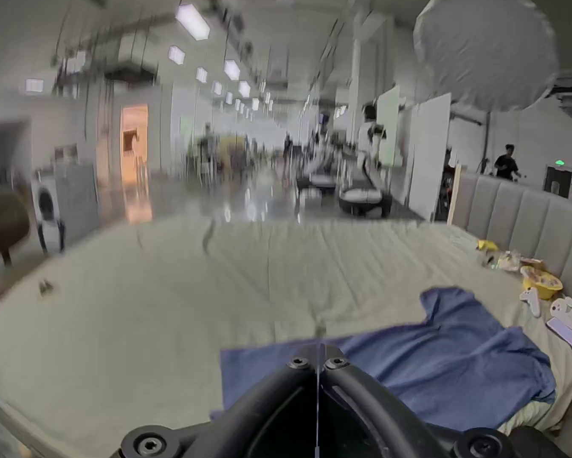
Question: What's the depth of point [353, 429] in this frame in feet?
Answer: 0.2

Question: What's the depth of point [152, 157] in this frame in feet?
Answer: 21.2

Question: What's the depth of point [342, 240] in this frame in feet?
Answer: 3.1

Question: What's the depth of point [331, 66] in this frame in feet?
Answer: 21.8

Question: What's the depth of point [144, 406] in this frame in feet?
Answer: 0.9

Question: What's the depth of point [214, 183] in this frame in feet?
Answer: 18.3

